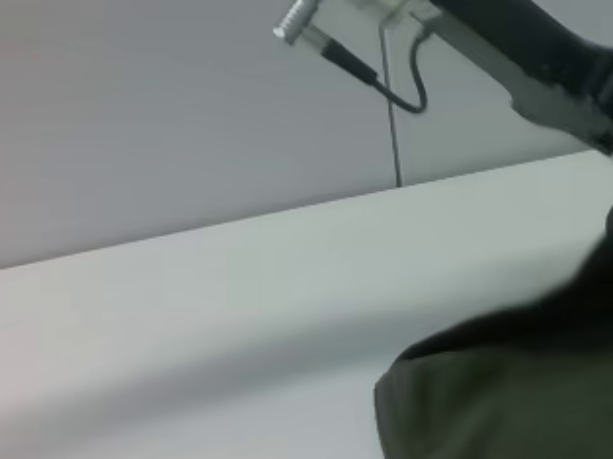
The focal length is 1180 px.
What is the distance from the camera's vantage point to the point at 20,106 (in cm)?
76.5

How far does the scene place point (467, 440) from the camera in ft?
1.50

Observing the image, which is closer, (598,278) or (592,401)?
(592,401)

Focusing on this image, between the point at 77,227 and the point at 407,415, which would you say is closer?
the point at 407,415

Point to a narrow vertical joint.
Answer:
[391,104]

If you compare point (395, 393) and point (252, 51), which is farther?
point (252, 51)

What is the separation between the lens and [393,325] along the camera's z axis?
0.60m

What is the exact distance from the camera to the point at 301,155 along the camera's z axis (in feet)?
2.72

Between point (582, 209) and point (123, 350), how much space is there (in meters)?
0.30

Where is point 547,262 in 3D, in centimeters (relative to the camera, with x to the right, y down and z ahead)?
(13.5, 1.9, 65.5)

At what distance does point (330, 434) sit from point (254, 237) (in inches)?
11.83

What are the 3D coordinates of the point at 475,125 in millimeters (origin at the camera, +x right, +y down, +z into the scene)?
(125, -77, 867)

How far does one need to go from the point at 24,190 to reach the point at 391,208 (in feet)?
0.78

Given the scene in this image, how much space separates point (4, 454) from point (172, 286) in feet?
0.65

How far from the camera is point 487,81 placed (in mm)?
859

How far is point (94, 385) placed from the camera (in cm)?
58.4

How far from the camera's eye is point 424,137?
857 millimetres

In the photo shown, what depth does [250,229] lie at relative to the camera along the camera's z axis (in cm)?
80.1

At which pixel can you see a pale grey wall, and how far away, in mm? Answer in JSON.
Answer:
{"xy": [26, 38], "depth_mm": 753}
